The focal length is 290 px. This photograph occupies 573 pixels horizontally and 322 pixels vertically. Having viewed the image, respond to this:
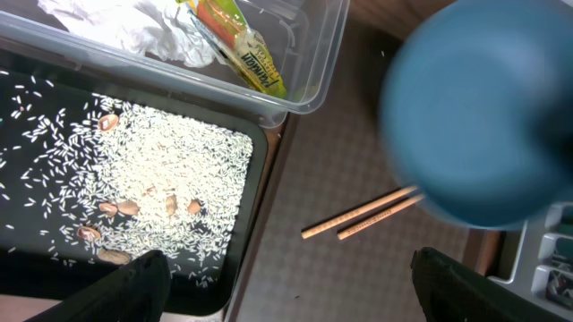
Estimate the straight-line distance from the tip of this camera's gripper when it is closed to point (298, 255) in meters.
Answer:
0.24

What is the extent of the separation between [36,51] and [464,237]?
521mm

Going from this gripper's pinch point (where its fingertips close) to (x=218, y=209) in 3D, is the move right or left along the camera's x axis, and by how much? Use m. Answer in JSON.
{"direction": "left", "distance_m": 0.073}

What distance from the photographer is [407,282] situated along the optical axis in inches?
14.36

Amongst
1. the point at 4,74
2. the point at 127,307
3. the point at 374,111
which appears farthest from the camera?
the point at 374,111

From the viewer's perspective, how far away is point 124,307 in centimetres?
7.5

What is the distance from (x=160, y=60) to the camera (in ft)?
0.93

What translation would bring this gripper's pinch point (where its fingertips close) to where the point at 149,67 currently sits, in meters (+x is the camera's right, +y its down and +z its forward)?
(-0.099, -0.101, 0.113)

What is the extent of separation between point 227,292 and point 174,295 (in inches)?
2.05

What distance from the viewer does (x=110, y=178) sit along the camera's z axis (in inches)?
10.92

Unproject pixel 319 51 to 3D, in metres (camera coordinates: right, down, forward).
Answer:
(0.025, -0.091, 0.241)

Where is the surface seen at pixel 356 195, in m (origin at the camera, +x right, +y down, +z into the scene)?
(0.081, 0.040, 0.347)

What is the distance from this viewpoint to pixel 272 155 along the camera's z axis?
0.32 metres

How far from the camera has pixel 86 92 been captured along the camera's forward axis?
0.894 ft

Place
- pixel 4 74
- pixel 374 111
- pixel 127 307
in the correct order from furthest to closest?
pixel 374 111 → pixel 4 74 → pixel 127 307

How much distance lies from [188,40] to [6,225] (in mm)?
233

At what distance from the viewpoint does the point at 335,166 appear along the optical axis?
13.38 inches

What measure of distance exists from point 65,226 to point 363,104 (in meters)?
0.34

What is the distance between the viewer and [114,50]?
205mm

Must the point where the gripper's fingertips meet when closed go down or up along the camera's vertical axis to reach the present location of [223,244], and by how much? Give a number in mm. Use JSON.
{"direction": "down", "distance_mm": 53}

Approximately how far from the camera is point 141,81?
0.28 meters

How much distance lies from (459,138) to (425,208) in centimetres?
10.3

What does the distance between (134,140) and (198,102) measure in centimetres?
7.2

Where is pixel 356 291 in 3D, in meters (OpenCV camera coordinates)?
(0.081, 0.155, 0.346)

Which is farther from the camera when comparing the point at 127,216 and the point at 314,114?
the point at 314,114

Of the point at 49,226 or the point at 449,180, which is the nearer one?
the point at 49,226
